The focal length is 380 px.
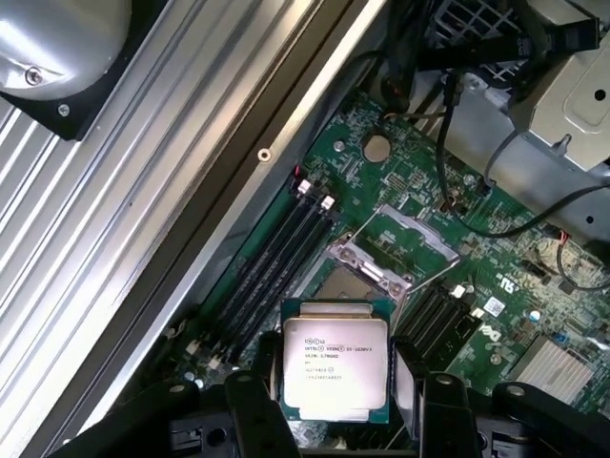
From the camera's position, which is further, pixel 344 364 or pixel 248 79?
pixel 248 79

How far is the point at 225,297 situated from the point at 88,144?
0.578 feet

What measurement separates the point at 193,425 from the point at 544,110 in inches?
8.58

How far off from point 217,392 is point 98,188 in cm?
27.6

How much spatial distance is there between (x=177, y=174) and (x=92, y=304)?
0.14 meters

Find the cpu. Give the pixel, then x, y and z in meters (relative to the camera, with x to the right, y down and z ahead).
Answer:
[335,358], at (0.012, 0.047, 0.140)

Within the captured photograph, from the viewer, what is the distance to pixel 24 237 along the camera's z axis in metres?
0.33

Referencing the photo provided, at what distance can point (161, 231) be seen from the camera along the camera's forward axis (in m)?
0.32

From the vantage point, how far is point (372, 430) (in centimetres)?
28.8

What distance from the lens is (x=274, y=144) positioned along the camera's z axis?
0.14 m

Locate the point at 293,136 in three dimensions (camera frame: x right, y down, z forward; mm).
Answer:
(-4, -35, 137)

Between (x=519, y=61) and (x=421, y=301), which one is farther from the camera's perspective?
(x=421, y=301)

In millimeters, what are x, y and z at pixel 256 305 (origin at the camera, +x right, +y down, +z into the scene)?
(-37, 56, 291)

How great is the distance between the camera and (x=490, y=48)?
0.765 ft

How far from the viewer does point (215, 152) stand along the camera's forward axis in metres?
0.31

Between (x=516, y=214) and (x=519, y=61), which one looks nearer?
(x=519, y=61)

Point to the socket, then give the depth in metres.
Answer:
(355, 283), 0.287 metres

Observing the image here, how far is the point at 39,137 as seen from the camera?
12.48 inches

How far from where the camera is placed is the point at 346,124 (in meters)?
0.28
